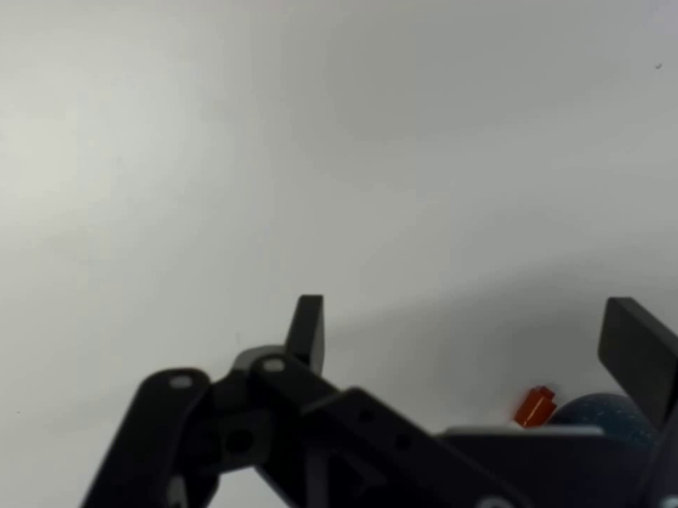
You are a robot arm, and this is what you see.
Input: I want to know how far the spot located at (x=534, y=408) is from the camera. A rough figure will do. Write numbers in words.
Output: Thirty-two centimetres
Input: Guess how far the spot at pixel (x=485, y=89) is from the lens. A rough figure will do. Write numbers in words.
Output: Thirty-one centimetres
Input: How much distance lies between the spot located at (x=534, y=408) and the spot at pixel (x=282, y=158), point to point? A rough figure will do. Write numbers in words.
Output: Twenty-two centimetres
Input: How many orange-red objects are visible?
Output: Just one.
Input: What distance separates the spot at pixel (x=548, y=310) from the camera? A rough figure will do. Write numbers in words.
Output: Thirty-two centimetres
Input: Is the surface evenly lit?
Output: No, it's brighter on the left.
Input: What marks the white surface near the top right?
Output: There is a tiny dark speck on the otherwise plain surface.
